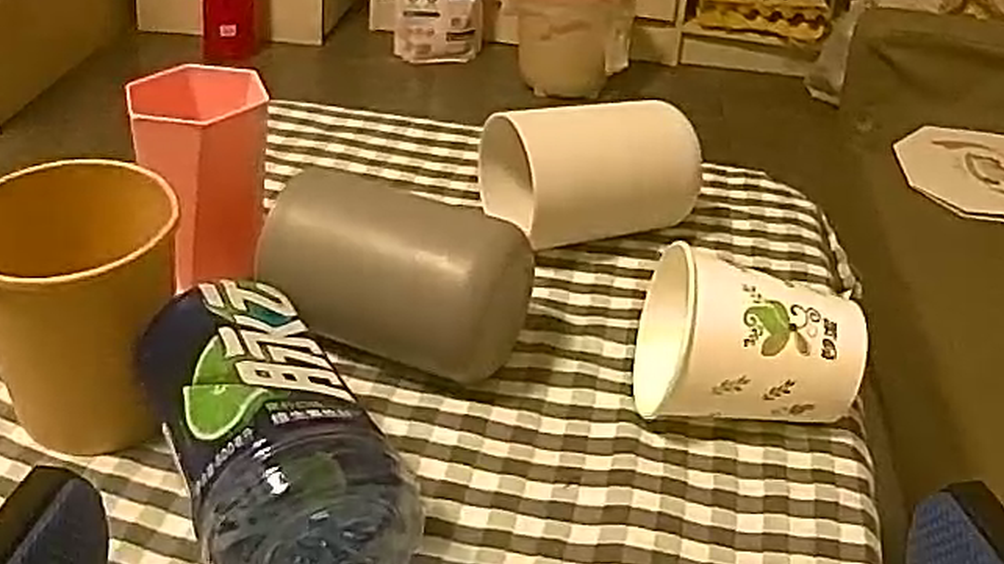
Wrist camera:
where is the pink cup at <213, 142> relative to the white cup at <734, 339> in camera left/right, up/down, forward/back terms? left by 210 mm, up by 77 mm and forward by 42 mm
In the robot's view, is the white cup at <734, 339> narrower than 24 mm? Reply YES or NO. NO
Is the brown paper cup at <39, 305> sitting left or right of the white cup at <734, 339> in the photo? left
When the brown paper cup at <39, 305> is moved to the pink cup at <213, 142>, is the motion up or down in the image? up
